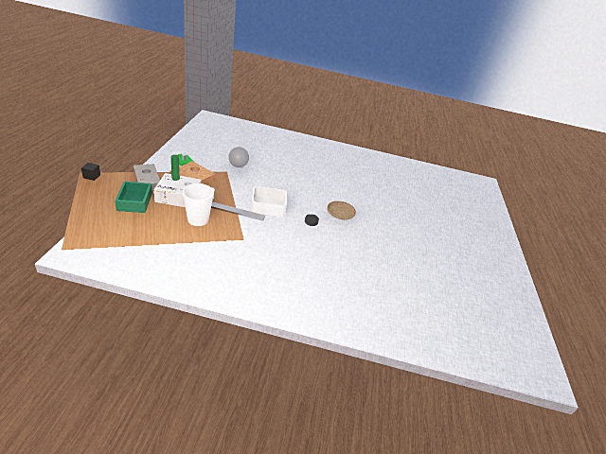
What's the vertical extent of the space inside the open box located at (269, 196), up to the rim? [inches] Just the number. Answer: 1.3
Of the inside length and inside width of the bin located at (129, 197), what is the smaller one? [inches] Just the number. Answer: 2.4
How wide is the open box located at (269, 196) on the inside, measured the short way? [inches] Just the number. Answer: 3.0
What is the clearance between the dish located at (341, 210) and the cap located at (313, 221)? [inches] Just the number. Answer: 1.8
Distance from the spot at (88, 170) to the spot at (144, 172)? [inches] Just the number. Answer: 5.7
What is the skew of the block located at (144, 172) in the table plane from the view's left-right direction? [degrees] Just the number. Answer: 65
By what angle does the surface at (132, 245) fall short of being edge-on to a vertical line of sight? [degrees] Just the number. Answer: 89
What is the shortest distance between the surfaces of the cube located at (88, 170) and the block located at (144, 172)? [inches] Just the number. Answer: 3.5
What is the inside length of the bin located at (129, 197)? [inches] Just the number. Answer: 3.2
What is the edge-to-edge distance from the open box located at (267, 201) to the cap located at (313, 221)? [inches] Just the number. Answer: 2.3
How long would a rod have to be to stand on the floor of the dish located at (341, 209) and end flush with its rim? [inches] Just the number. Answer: 0.4
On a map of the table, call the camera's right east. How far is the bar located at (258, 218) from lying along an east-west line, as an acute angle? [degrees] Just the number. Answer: 12
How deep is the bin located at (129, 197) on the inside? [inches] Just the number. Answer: 1.0
